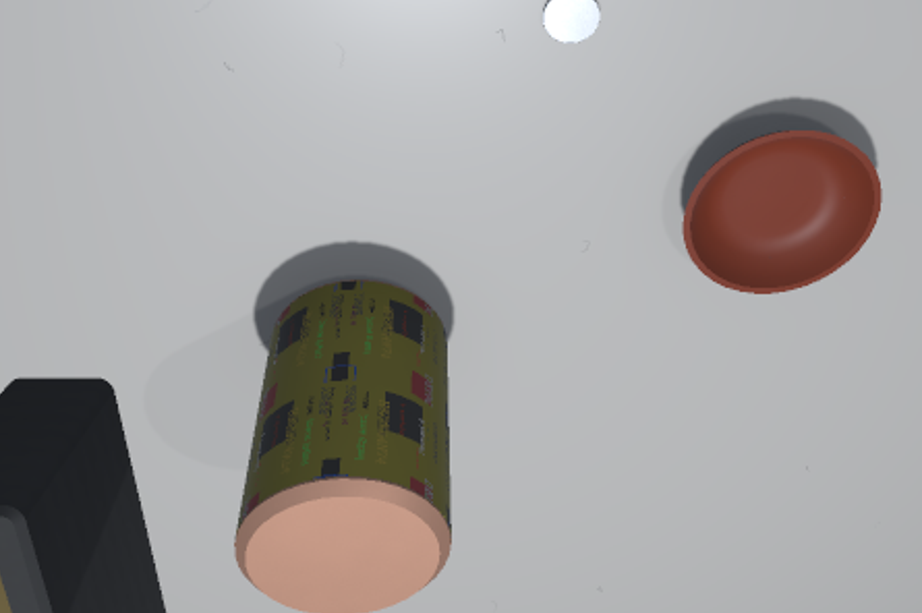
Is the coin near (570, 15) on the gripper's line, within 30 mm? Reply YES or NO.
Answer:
NO.
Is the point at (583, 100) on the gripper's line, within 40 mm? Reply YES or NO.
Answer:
NO.
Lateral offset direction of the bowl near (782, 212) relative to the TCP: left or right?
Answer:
right
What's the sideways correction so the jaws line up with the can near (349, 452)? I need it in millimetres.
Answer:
left: 82
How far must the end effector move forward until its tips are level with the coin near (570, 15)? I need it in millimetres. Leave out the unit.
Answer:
299
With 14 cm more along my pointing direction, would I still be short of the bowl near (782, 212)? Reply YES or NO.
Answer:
YES.
